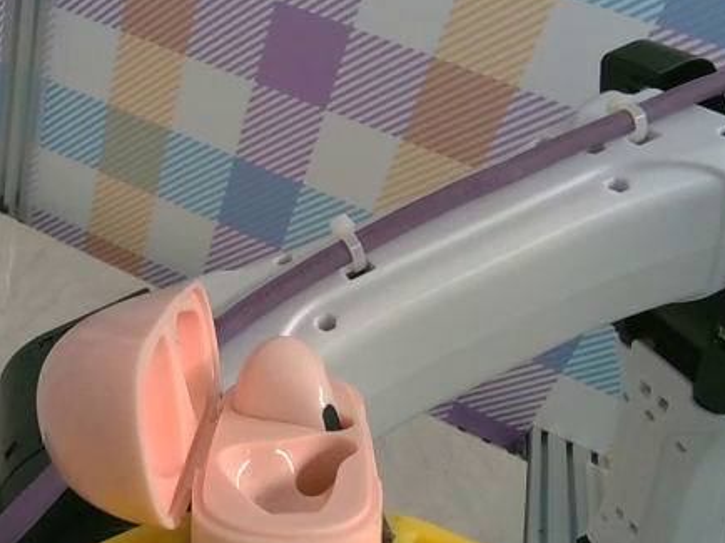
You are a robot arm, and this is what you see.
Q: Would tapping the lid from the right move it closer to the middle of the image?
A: No.
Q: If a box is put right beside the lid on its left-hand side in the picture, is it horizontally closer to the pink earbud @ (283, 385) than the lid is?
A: No.
